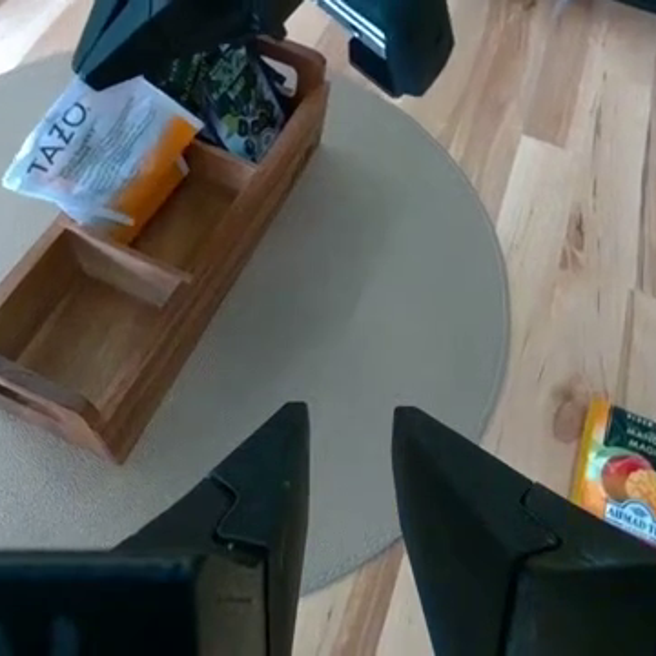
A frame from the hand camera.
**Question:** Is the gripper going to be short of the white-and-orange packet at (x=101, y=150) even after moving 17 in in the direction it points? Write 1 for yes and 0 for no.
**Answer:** 0

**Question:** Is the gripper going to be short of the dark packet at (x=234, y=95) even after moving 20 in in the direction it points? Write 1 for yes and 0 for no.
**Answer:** 0

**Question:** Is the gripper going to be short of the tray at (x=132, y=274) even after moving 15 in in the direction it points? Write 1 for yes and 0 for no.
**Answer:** 0

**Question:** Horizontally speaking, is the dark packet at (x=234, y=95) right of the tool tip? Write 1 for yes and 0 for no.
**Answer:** 0

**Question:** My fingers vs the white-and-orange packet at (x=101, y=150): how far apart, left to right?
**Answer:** 10.3 cm to the left

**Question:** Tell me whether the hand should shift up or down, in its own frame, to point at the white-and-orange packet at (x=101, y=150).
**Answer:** up

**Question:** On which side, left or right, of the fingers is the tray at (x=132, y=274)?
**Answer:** left

